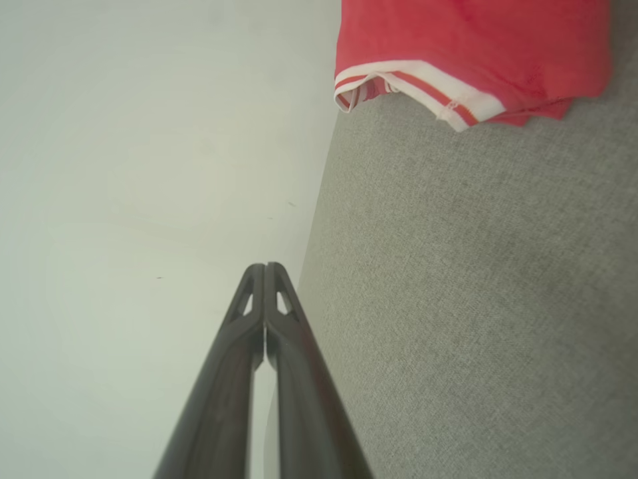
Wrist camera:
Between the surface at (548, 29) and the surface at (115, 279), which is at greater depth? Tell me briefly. My answer is the surface at (115, 279).
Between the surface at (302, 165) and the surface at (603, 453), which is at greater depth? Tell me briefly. My answer is the surface at (302, 165).
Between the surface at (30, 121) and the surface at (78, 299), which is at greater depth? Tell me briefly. My answer is the surface at (78, 299).
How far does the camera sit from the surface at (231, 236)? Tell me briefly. I'd estimate 58.8cm.
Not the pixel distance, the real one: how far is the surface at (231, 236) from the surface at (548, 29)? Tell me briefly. Looks like 51.9cm.
